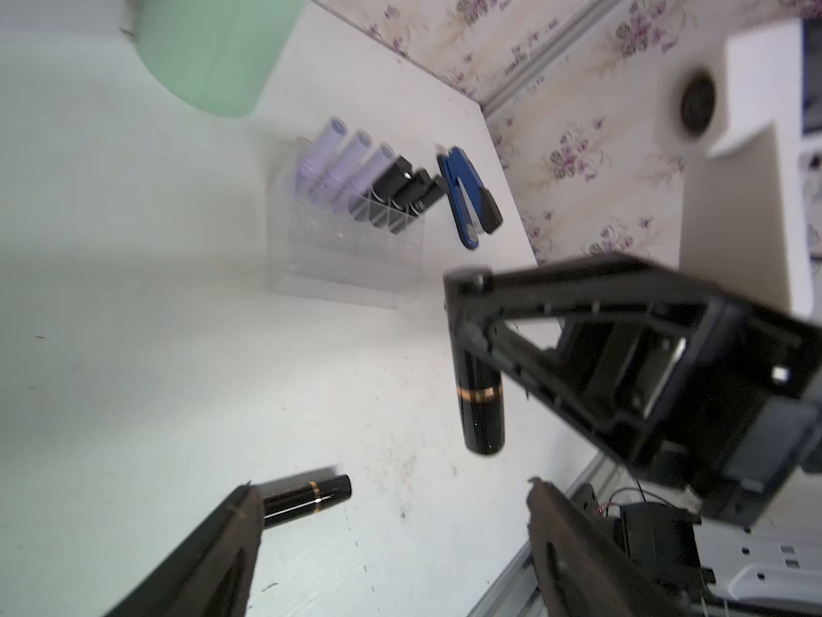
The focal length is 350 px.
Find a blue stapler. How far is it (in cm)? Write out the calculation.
Location: (477, 215)
Endpoints: (446, 153), (482, 231)
Span in the image = sqrt((482 - 446)^2 + (231 - 153)^2) = 86 px
Actual span: about 13.5 cm
Distance = focal length * actual span / span in the image = 350 * 13.5 / 86 = 54.9 cm
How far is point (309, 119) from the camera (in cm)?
39.6
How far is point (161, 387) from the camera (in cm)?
22.4
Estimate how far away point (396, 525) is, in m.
0.306
